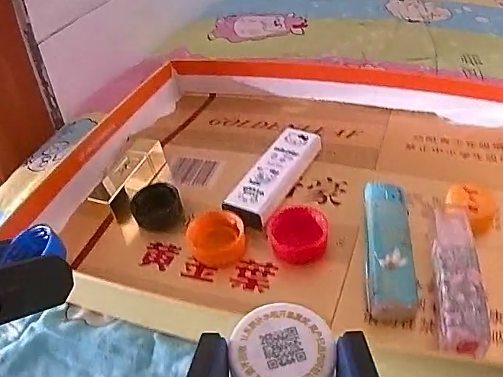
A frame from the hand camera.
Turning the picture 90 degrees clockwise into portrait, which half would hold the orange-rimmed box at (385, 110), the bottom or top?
bottom

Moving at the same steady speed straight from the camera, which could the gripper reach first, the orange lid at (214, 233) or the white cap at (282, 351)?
the white cap

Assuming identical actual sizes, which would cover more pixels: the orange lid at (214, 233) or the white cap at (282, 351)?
the white cap

